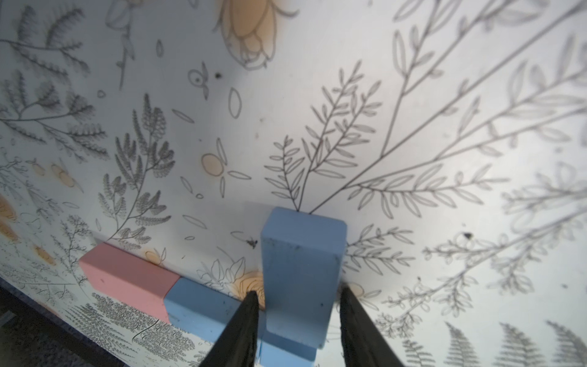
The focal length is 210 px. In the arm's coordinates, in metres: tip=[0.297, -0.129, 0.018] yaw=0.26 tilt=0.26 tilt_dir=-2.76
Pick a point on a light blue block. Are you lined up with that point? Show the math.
Light blue block: pixel (301, 270)
Going straight down, the gripper lands at: (296, 298)
Gap right in the image ≈ 0.004 m
Gap up in the image ≈ 0.028 m
Image right, in the arm's axes = (cos(yaw), sin(yaw)) = (cos(0.26), sin(0.26)) = (0.966, 0.257)
Image up, in the arm's axes = (-sin(yaw), cos(yaw)) = (-0.257, 0.966)
Move = gap right × image right + gap up × image up = 0.004 × (0.966, 0.257) + 0.028 × (-0.257, 0.966) = (-0.003, 0.028) m
Target = tip + move = (0.297, -0.129) + (-0.003, 0.028) = (0.294, -0.101) m
Distance to move = √((-0.003)² + 0.028²) = 0.028 m
Lined up (within 0.02 m)? 0.028 ≥ 0.02, so no
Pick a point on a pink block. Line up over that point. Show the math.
Pink block: pixel (127, 279)
Going straight down, the gripper lands at: (296, 298)
Gap right in the image ≈ -0.101 m
Gap up in the image ≈ -0.014 m (as if seen from straight overhead; perspective puts the point's pixel above the landing spot)
Image right, in the arm's axes = (cos(yaw), sin(yaw)) = (cos(0.26), sin(0.26)) = (0.966, 0.257)
Image up, in the arm's axes = (-sin(yaw), cos(yaw)) = (-0.257, 0.966)
Move = gap right × image right + gap up × image up = -0.101 × (0.966, 0.257) + (-0.014) × (-0.257, 0.966) = (-0.094, -0.039) m
Target = tip + move = (0.297, -0.129) + (-0.094, -0.039) = (0.203, -0.168) m
Distance to move = √((-0.094)² + (-0.039)²) = 0.102 m
Lined up before the move (within 0.02 m)? 0.102 ≥ 0.02, so no
